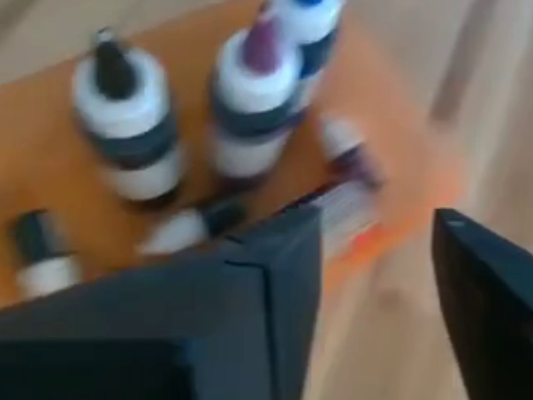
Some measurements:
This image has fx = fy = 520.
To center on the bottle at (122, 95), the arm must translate left.
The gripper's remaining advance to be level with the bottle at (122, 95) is 2.4 in.
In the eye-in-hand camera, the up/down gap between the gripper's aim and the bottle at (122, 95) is 0.4 in up.
